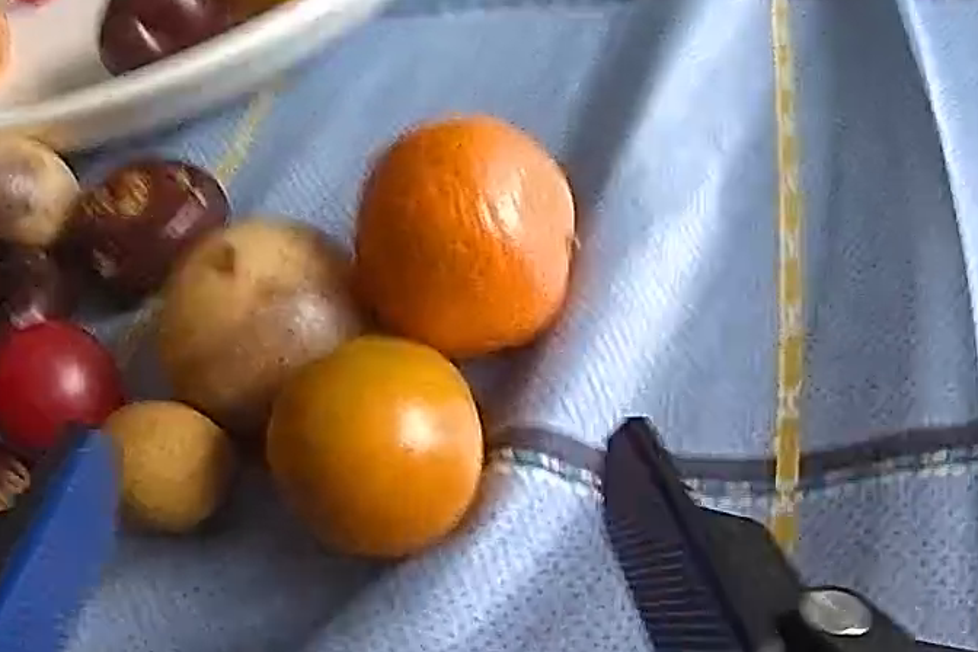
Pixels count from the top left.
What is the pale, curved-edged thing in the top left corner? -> It looks like a white bowl or plate with some produce in it.
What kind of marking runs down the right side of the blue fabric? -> A yellow stripe
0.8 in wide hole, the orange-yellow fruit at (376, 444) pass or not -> no
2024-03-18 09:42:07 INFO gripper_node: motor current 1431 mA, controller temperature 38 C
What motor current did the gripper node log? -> 1431 mA
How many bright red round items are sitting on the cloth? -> There is one bright red round item on the cloth.
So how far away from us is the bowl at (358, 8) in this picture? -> 10.0 in.
